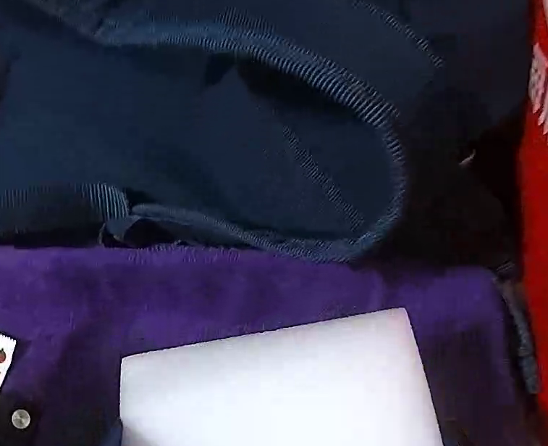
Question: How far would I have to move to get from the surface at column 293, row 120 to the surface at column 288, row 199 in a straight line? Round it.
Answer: 0.04 meters

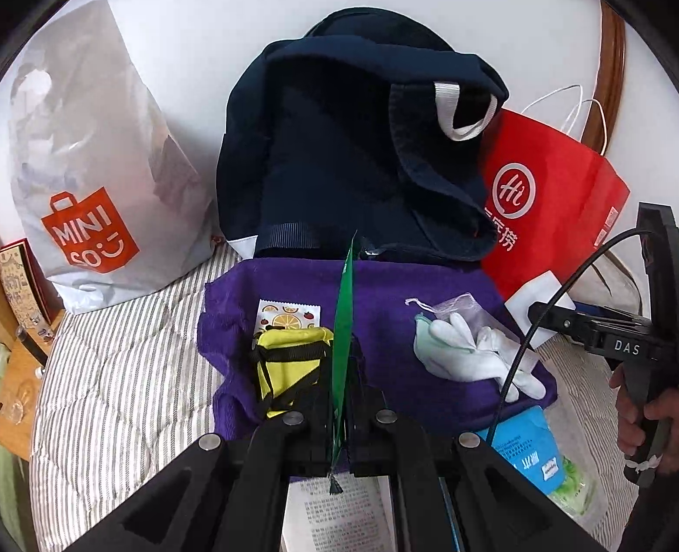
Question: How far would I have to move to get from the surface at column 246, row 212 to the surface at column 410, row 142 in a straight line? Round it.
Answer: 0.20 meters

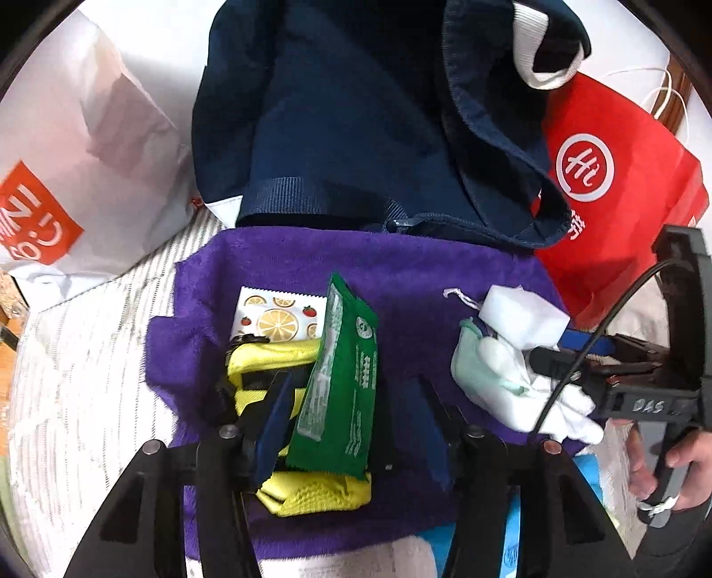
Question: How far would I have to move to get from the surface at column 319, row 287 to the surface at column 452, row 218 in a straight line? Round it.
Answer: 0.13 meters

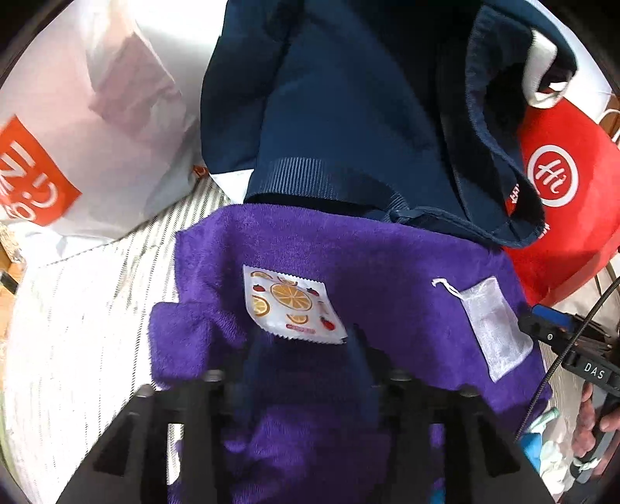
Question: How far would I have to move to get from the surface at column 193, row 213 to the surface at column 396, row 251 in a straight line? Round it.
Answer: 0.19 meters

